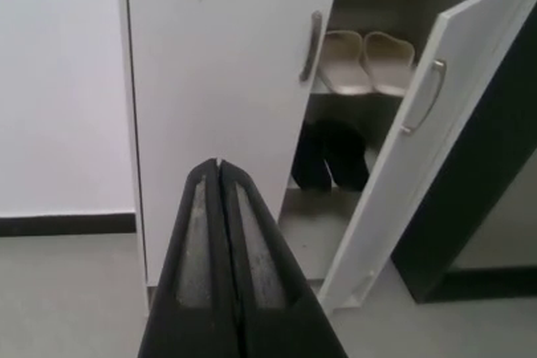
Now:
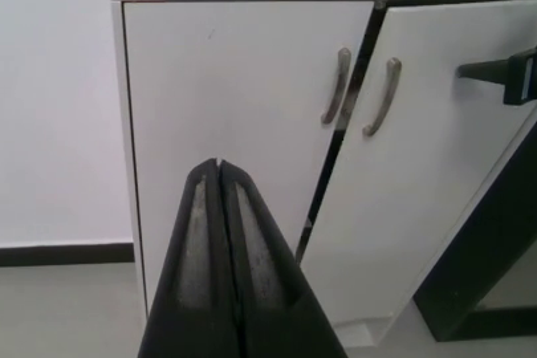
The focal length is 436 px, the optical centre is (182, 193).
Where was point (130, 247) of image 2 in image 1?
[132, 217]
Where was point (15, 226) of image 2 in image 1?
[24, 195]
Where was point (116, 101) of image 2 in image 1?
[118, 74]
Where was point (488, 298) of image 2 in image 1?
[460, 259]
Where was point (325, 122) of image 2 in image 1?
[302, 80]
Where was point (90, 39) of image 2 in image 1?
[96, 15]
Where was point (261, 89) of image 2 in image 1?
[245, 49]
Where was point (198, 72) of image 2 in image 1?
[190, 32]
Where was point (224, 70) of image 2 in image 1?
[213, 31]
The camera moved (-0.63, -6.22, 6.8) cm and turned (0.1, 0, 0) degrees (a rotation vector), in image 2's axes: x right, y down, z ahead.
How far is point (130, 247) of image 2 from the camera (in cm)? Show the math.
Match in image 1: (132, 217)
Lens distortion: small
With the camera's turn undone = (132, 217) rotated by (-0.1, 0, 0) degrees = (132, 218)
Shift in y = 218 - 247 = -29 px
Pixels from centre = 218 - 193 = 25 px
Depth = (focal length * move down - pixels from centre * move ahead) / shift = (436 * (-6.22) - 25 * 6.8) / (-29) = (-2711.92 - 170) / (-29) = -2881.92 / (-29) = 99.4 cm
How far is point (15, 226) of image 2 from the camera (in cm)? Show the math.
Match in image 1: (24, 195)
Lens distortion: small
With the camera's turn undone = (24, 195) rotated by (-0.1, 0, 0) degrees = (24, 196)
Shift in y = 196 - 226 = -30 px
Pixels from centre = 196 - 193 = 3 px
Depth = (focal length * move down - pixels from centre * move ahead) / shift = (436 * (-6.22) - 3 * 6.8) / (-30) = (-2711.92 - 20.4) / (-30) = -2732.32 / (-30) = 91.1 cm
